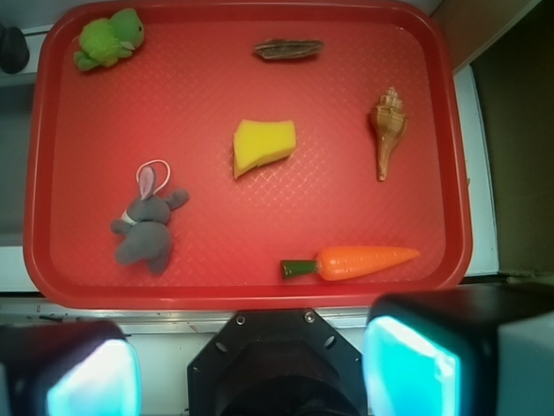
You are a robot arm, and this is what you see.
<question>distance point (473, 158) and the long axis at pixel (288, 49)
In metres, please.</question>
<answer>approx 0.219 metres</answer>
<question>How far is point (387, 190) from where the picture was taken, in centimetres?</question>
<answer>Estimated at 30.5 centimetres.</answer>
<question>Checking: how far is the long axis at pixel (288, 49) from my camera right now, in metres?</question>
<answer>About 0.303 metres.</answer>
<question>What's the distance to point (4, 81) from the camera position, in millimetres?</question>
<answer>It's 277 millimetres away.</answer>
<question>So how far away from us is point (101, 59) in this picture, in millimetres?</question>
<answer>I'd say 280 millimetres.</answer>
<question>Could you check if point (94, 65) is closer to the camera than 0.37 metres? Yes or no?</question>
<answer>yes</answer>
